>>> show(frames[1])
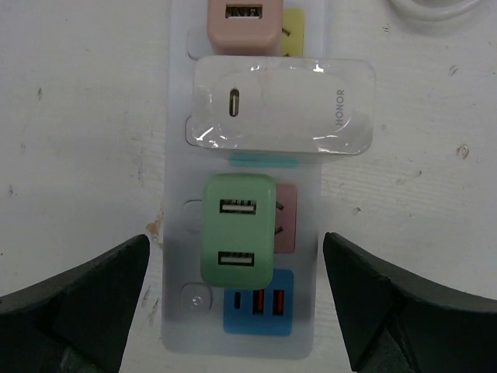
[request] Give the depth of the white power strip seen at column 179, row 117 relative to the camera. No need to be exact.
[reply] 15 centimeters.
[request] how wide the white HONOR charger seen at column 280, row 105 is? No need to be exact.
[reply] 3 centimeters.
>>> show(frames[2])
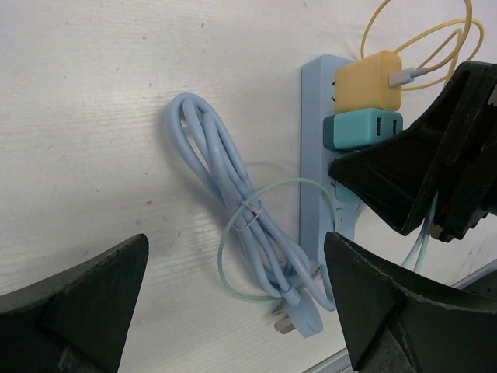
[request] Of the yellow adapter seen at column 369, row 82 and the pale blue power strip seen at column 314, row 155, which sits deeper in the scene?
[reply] The pale blue power strip.
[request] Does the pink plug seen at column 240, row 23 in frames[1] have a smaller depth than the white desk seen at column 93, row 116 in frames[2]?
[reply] Yes.
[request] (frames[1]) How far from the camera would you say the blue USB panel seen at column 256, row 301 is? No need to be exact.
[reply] 15 centimeters.
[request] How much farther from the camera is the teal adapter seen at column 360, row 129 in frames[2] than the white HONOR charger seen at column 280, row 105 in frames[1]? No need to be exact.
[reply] 11 centimeters.
